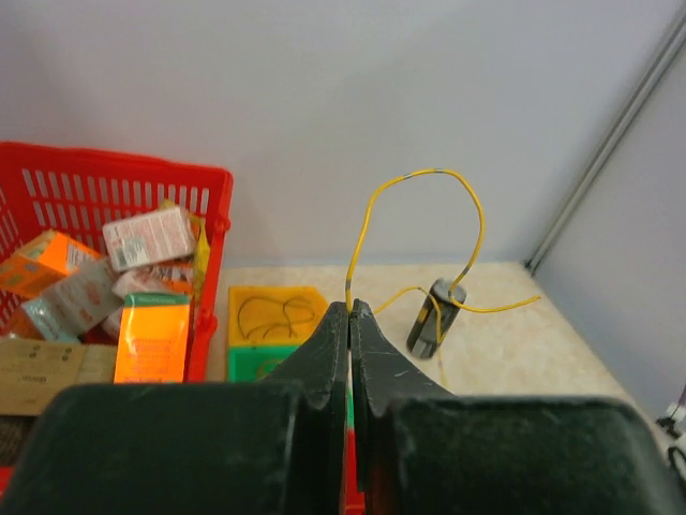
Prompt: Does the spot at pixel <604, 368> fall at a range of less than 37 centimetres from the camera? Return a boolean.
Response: false

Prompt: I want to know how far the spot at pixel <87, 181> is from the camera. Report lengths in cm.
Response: approx. 59.6 centimetres

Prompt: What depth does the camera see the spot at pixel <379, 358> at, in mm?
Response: approx. 92 millimetres

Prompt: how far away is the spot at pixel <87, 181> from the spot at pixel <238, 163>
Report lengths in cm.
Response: approx. 22.2 centimetres

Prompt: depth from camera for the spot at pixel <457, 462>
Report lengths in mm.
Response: approx. 30 millimetres

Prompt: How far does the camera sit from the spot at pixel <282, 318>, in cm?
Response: approx. 71.2 centimetres

